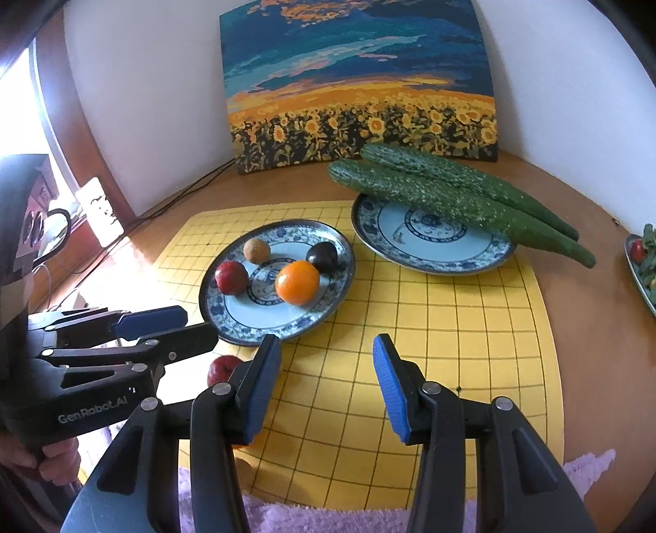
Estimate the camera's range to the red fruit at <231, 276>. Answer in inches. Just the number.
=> 8.1
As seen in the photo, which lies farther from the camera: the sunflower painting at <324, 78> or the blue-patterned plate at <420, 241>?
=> sunflower painting
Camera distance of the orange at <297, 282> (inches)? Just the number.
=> 7.2
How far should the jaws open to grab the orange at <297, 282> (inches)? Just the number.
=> 1.2
